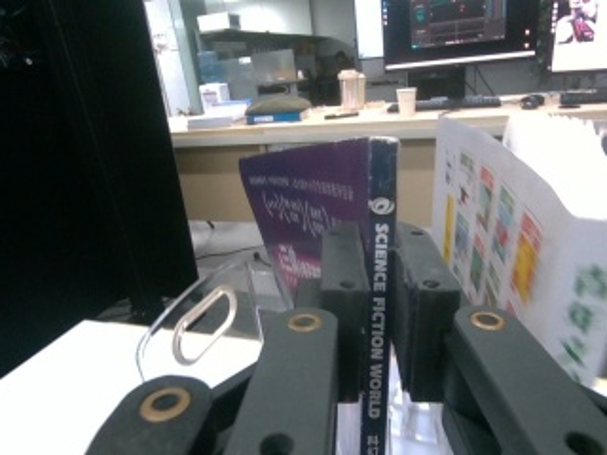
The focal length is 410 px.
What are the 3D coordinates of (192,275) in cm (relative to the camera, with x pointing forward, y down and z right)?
(154.9, 17.8, -40.3)

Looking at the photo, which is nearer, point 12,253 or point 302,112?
point 12,253

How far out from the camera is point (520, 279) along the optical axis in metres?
0.142

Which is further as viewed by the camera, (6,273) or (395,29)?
(395,29)

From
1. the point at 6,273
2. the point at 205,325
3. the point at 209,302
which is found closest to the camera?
the point at 209,302

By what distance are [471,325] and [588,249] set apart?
0.057 metres

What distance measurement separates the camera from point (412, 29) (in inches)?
64.63

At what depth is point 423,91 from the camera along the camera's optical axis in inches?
71.21

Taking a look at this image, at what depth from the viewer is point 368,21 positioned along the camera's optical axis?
10.290ft

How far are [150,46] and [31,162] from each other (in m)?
0.512

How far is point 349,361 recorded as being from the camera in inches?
3.12

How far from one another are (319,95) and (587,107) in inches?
127.23

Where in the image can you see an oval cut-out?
(203, 321)

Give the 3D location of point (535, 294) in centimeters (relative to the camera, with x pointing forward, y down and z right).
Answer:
(12.4, 2.1, 7.3)

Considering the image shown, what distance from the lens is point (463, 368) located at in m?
0.064

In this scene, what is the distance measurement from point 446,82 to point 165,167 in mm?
1210

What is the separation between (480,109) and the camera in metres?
1.500

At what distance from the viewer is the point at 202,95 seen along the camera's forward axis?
450.7 centimetres
